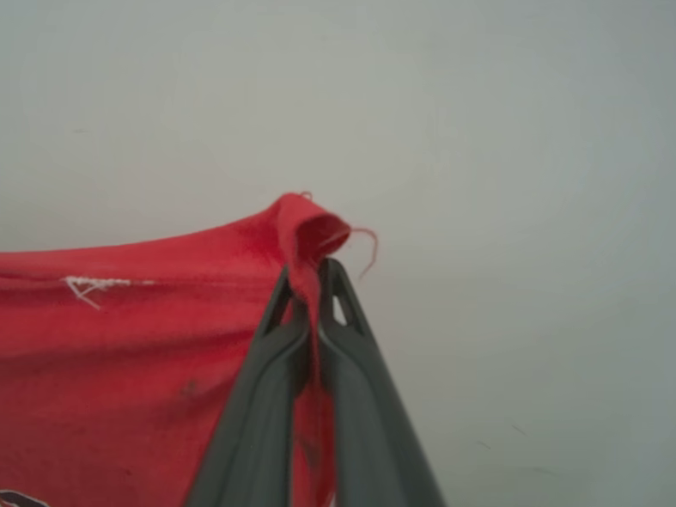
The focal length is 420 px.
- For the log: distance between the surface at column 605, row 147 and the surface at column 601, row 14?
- Just about 0.087 metres.
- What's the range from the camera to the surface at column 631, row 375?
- Its depth is about 0.356 metres.
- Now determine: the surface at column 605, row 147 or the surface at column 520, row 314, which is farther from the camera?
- I think the surface at column 520, row 314.
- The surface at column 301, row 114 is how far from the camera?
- I'd say 0.313 metres.
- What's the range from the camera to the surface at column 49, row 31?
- Roughly 0.314 metres from the viewpoint.
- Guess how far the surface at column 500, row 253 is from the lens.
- The camera is 0.331 metres from the surface at column 500, row 253.
